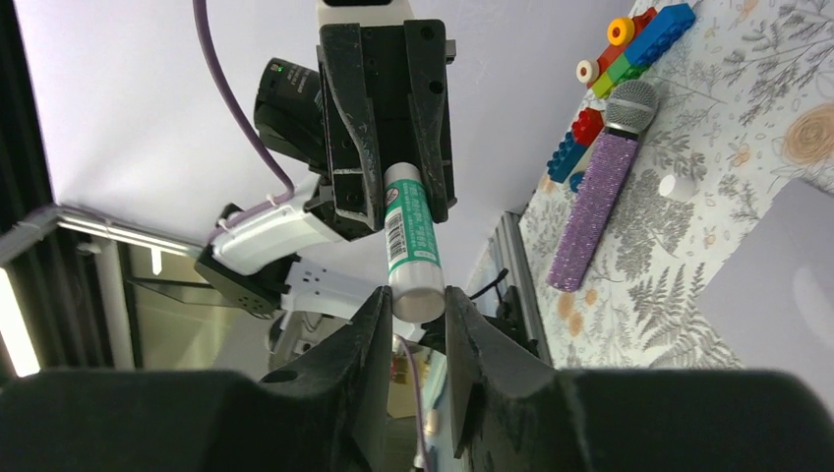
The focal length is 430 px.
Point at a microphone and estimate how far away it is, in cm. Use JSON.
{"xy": [632, 102], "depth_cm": 42.9}
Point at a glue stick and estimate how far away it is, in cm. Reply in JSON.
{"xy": [415, 274], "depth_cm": 14.1}
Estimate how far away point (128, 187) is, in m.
0.88
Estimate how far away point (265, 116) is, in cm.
30.8
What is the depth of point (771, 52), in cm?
32.0
